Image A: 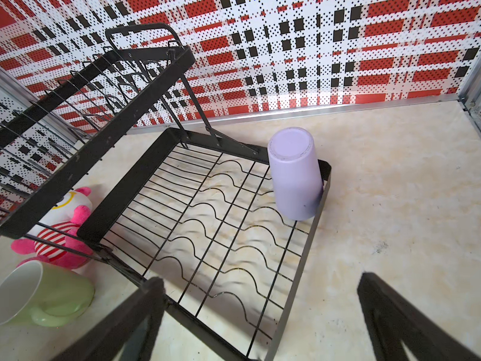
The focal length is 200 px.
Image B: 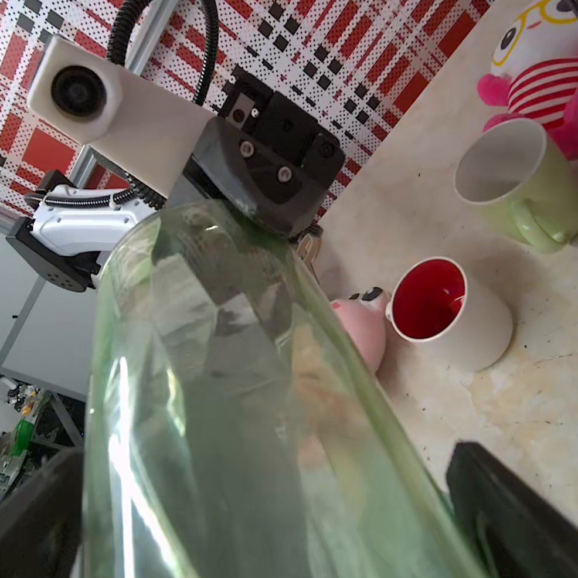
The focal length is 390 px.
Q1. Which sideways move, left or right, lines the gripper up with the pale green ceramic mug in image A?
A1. Left.

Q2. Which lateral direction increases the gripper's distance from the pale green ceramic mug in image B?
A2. Left.

